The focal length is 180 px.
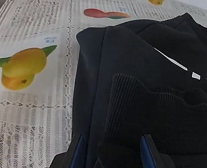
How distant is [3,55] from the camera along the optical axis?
200mm

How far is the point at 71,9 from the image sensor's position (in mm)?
286

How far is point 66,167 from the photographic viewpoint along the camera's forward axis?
80 millimetres

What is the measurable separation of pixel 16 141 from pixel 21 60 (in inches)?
3.81

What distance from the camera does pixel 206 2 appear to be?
1.309 feet

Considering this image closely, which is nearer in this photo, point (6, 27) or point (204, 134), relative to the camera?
point (204, 134)

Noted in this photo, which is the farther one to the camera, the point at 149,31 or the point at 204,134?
the point at 149,31

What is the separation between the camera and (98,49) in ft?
0.600

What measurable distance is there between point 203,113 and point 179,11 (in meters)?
0.306

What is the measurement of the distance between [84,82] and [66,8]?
17.5 cm

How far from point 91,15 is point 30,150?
0.753 ft

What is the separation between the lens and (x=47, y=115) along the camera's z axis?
0.167 meters

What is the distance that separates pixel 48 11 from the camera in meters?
0.274

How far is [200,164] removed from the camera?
0.439 feet

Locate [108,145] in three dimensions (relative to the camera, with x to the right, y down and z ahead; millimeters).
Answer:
(3, 44, 123)

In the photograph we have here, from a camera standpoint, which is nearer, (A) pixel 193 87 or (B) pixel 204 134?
(B) pixel 204 134

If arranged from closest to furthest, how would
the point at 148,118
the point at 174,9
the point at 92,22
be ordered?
1. the point at 148,118
2. the point at 92,22
3. the point at 174,9

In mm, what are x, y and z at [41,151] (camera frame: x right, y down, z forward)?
(-56, 60, 145)

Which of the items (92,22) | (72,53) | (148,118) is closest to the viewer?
(148,118)

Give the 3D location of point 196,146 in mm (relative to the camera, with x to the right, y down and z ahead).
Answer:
(85, 57, 140)

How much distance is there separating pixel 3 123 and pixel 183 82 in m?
0.197

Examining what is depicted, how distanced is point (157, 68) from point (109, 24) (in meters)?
0.126

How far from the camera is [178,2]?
396 millimetres
